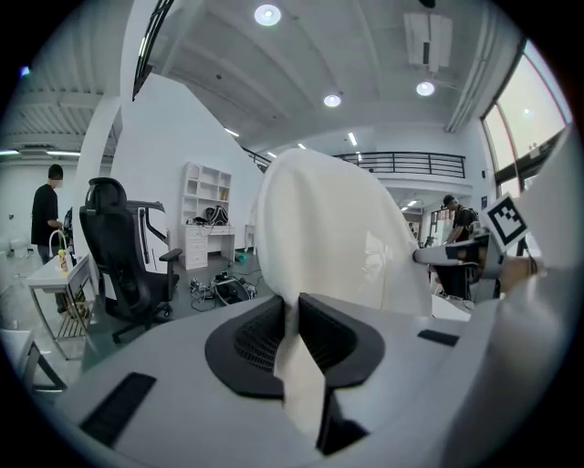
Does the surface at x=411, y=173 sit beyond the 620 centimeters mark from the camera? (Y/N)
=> N
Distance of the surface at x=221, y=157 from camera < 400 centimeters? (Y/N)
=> Y
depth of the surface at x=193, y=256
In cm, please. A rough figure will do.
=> 200 centimeters
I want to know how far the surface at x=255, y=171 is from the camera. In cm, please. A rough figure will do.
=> 355 centimeters
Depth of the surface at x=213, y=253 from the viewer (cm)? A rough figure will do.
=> 286 centimeters
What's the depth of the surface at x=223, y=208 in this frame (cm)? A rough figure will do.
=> 249 centimeters
